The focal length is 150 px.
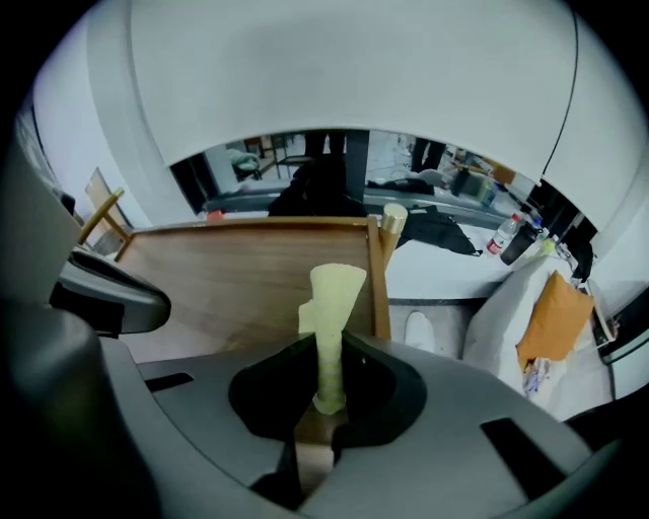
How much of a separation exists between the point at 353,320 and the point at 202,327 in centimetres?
16.0

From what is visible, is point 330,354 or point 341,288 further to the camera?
point 341,288

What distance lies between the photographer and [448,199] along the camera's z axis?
745 millimetres

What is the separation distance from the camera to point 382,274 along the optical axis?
13.8cm

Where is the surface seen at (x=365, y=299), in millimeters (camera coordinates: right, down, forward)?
(32, 39, 138)

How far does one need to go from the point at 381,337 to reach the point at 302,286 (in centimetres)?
8.8

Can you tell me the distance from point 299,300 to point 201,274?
0.148m

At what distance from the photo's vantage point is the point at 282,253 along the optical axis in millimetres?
180

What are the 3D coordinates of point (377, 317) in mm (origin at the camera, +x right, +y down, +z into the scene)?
(37, 47, 114)

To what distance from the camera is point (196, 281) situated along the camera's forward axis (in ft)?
0.538

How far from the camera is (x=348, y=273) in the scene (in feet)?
0.385

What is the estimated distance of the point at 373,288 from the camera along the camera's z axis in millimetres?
129

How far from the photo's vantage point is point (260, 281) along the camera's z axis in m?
0.159

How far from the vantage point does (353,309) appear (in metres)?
0.133

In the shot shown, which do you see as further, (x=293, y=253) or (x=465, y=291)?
(x=465, y=291)

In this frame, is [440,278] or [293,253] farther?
[440,278]

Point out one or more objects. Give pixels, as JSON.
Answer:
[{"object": "pale yellow cloth", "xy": [332, 303]}]

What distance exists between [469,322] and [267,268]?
107.4cm
